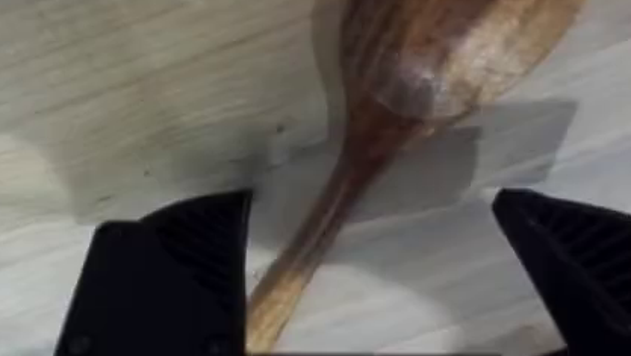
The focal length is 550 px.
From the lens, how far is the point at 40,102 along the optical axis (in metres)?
0.162

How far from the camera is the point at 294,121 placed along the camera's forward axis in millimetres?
192

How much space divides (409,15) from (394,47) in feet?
0.034

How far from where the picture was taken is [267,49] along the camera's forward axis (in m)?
0.172

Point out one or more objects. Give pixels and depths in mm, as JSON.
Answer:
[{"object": "spoon", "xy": [436, 50], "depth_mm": 178}]

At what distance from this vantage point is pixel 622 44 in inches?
8.11

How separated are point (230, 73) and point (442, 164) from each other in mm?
94

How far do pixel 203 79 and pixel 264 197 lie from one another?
56 mm

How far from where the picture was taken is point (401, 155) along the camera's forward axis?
8.42 inches

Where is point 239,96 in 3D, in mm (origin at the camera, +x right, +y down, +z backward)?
(-25, -27, -179)

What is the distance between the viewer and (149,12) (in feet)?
0.506

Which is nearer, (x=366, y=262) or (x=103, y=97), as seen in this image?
(x=103, y=97)

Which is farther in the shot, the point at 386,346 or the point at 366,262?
the point at 386,346

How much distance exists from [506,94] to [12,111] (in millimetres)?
169

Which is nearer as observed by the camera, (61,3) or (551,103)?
(61,3)

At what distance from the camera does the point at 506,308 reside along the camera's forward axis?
296 millimetres

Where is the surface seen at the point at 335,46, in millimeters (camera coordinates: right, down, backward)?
(6, -42, -177)

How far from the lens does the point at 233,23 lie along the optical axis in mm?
163
